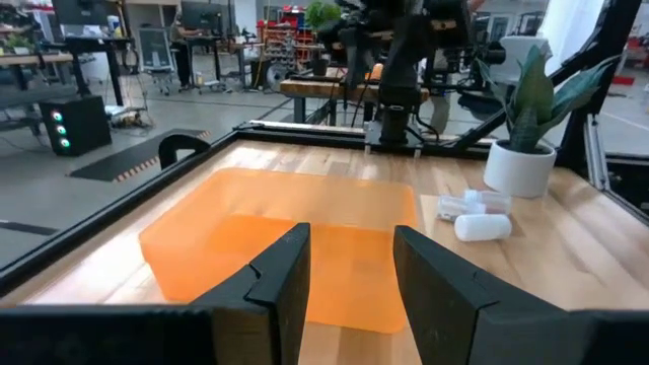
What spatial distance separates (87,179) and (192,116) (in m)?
1.447

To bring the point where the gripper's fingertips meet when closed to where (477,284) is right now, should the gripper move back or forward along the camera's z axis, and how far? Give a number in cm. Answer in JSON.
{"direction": "back", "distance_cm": 4.3}

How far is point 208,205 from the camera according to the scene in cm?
42.6

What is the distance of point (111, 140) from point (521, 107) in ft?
12.045

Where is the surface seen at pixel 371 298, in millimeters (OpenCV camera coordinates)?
(38, 96, 278)

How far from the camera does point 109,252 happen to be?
0.381m

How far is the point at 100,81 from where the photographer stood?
365.0 centimetres

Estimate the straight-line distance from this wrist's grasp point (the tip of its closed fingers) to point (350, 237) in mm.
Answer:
321

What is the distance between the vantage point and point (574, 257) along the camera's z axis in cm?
39.8

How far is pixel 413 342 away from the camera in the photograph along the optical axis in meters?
0.285

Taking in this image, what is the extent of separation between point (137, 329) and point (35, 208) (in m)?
2.736

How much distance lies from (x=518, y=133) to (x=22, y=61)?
3.144m

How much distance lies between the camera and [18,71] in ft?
9.826

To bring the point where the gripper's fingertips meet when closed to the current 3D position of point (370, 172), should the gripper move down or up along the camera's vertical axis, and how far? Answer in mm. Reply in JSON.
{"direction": "up", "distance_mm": 43}

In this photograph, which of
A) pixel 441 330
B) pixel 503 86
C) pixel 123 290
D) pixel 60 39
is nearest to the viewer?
pixel 441 330

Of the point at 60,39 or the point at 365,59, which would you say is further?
the point at 60,39

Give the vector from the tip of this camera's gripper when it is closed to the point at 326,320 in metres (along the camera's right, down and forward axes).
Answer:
(-0.011, 0.103, 0.186)

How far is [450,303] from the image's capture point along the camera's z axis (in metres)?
0.066

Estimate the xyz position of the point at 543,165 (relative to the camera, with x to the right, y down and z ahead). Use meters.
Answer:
(0.350, -0.032, 0.528)

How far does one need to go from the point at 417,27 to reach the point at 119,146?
11.557 ft

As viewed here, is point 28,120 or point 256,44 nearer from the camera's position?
point 28,120

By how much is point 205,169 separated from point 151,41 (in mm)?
4351

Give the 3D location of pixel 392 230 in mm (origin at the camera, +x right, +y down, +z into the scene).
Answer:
(89, 61, 443)

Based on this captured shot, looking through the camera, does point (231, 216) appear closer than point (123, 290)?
No

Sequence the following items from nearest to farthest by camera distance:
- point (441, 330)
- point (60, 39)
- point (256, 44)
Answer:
point (441, 330) < point (60, 39) < point (256, 44)

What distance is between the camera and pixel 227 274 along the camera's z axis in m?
0.281

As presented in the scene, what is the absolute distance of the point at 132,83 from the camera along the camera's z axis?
182.86 inches
